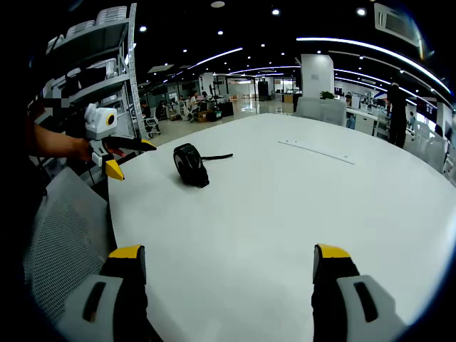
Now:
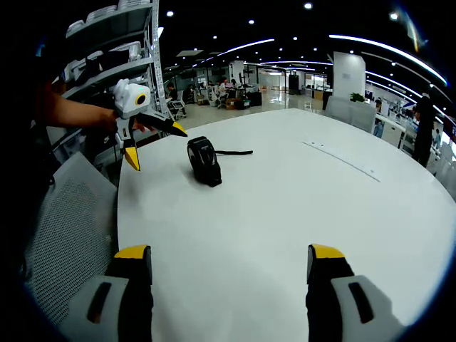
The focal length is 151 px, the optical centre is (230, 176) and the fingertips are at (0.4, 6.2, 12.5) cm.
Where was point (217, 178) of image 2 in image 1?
[205, 179]
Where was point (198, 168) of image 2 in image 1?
[186, 172]
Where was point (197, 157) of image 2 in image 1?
[184, 161]
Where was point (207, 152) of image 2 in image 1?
[194, 156]
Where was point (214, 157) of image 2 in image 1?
[200, 161]
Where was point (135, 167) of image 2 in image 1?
[118, 177]
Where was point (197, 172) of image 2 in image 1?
[184, 176]
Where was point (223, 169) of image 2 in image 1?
[209, 171]
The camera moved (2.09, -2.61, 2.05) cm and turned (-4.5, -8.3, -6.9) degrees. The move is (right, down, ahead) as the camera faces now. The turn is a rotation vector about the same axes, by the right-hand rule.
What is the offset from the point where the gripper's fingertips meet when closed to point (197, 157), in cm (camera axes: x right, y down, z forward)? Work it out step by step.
Match in image 1: (184, 161)
Lens distortion: small
Without the rotation = (184, 161) rotated by (4.5, 8.3, 6.9) degrees = (209, 146)
Disparity in x = 209 - 197 = 12 px
Pixels from centre = 209 - 230 = -21 px
Depth = (focal length * move right - pixels from centre * move ahead) / disparity = (151 * 2.09 - (-21) * 2.05) / 12 = (315.59 - (-43.05)) / 12 = 358.64 / 12 = 29.9 cm
Right of the camera: about -6.8 cm
Down from the camera: about -3.9 cm
Offset = (right, down, depth) - fingertips = (-6.8, -3.9, 29.9) - (0.4, 6.2, 12.5) = (-7.2, -10.1, 17.4) cm
Between the fingers? no
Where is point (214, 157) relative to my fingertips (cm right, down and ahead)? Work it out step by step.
Match in image 1: (200, 161)
Lens distortion: small
Without the rotation = (200, 161) rotated by (4.5, 8.3, 6.9) degrees = (225, 147)
Disparity in x = 225 - 214 = 11 px
Pixels from centre = 225 - 230 = -5 px
Depth = (focal length * move right - pixels from centre * move ahead) / disparity = (151 * 2.09 - (-5) * 2.05) / 11 = (315.59 - (-10.25)) / 11 = 325.84 / 11 = 29.6 cm
Right of the camera: about -3.3 cm
Down from the camera: about -3.6 cm
Offset = (right, down, depth) - fingertips = (-3.3, -3.6, 29.6) - (0.4, 6.2, 12.5) = (-3.7, -9.8, 17.1) cm
Between the fingers? no
